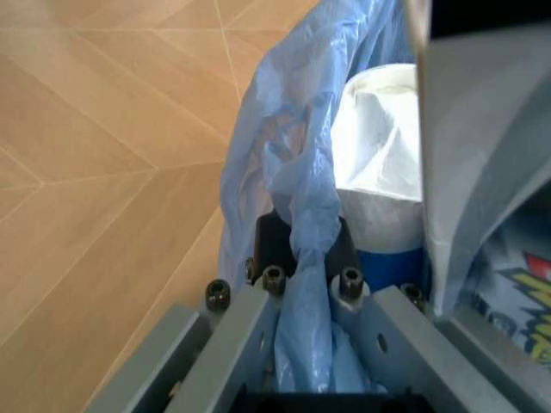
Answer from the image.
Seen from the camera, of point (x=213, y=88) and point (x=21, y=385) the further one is point (x=213, y=88).
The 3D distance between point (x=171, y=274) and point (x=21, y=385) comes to 21 cm.
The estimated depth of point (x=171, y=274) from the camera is 47 cm.
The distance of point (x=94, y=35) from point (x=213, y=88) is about 33 cm.
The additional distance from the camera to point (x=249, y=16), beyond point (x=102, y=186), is 36 cm.
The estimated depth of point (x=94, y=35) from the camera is 72 cm.
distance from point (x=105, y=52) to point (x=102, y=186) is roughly 33 cm
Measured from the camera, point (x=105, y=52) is 69 cm away.
